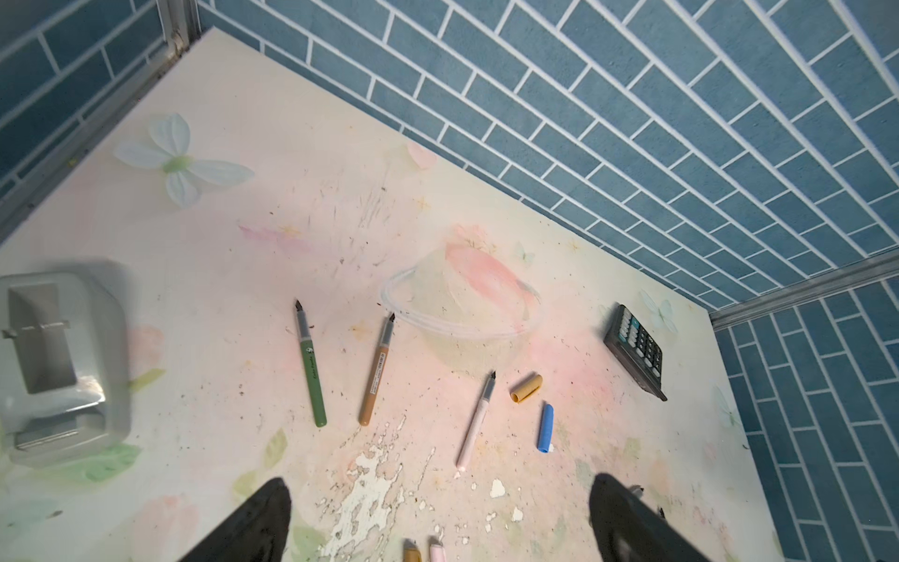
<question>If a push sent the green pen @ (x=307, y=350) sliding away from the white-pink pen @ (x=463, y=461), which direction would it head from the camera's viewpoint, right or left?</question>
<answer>left</answer>
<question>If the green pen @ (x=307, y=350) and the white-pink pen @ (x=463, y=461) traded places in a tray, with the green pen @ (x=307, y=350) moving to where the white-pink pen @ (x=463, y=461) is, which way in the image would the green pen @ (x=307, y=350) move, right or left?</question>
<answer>right</answer>
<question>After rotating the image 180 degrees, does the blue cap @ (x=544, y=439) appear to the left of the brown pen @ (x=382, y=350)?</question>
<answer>yes</answer>
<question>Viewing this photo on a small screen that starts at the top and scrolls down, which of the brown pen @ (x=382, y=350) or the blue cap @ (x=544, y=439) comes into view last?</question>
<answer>the blue cap</answer>
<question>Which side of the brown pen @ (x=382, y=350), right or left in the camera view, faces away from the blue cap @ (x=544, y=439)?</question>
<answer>left</answer>
